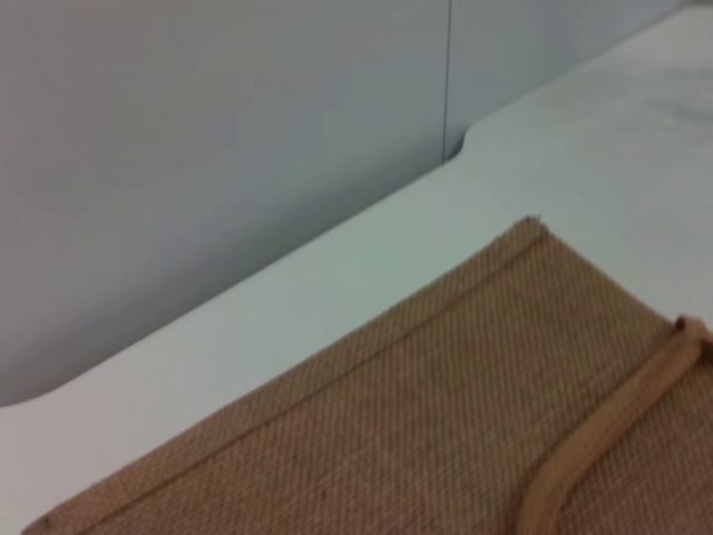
Of pixel 618,117 and pixel 168,362, the one sitting further away is pixel 618,117.
Of pixel 355,259 and pixel 460,185, the one sitting further away is pixel 460,185.
Of pixel 432,56 and pixel 244,187, the one sitting further away is pixel 432,56.
Measured from the camera, pixel 517,147 is 485 mm away.
A straight line from pixel 618,117 to pixel 355,259 would be 258 mm long.
